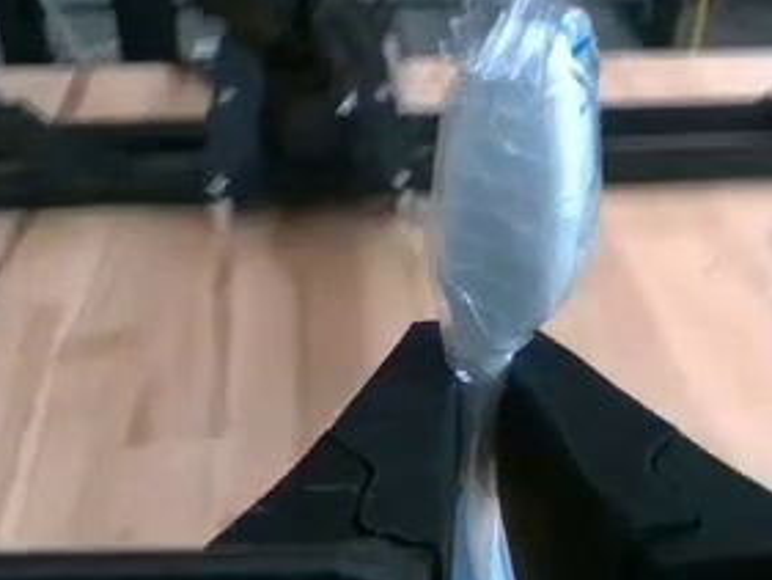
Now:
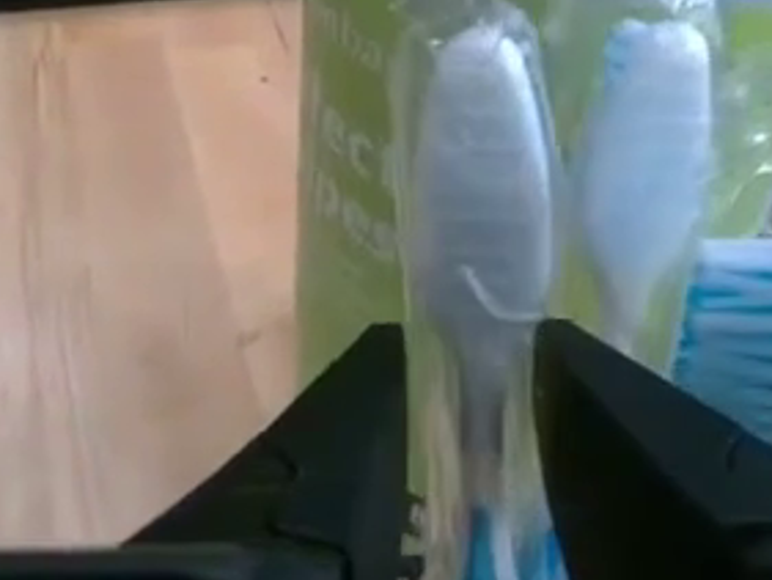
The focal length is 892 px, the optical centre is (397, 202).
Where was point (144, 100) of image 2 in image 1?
[614, 281]
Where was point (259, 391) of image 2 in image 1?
out of view
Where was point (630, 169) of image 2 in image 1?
out of view
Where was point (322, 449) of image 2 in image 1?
on the gripper
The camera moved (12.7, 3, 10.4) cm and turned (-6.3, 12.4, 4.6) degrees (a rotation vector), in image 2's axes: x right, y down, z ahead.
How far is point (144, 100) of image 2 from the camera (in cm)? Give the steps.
Same point in image 1: (614, 281)
Lens distortion: small
Without the rotation = (614, 281) rotated by (6.3, -12.4, -4.6) degrees = (418, 172)
Shift in x = 418 - 144 = 274 px
Pixels from centre = 418 - 397 = 21 px
Depth = (focal length · move right - pixels from centre · move ahead) / shift = (892 · 12.7 - 21 · 10.4) / 274 = (11328.4 - 218.4) / 274 = 11110 / 274 = 40.5 cm
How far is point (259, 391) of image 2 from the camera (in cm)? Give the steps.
Same point in image 1: out of view, so can't triangulate
Depth ≈ 29.0 cm
